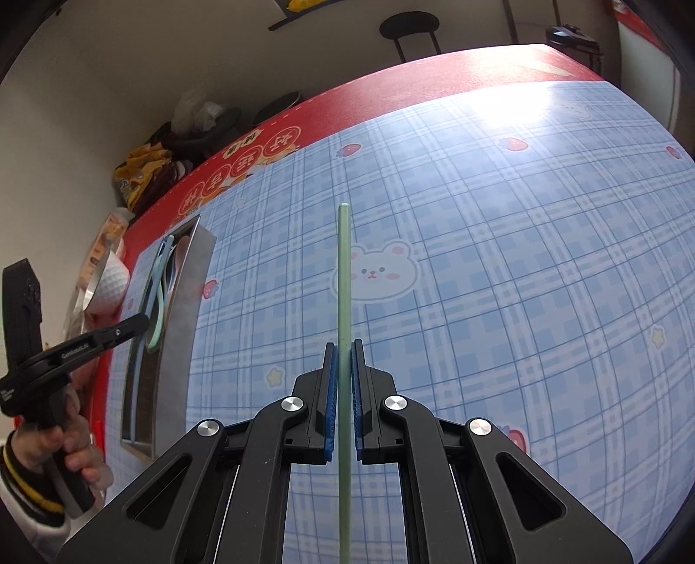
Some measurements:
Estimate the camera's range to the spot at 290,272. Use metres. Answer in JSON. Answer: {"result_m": 0.230}
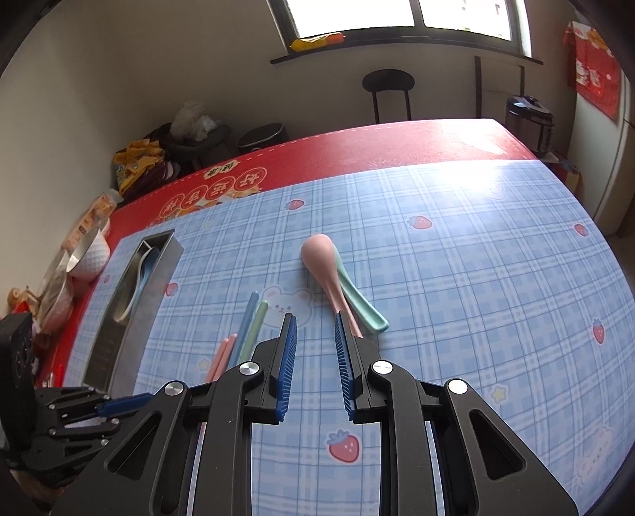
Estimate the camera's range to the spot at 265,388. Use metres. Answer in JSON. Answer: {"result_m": 0.073}
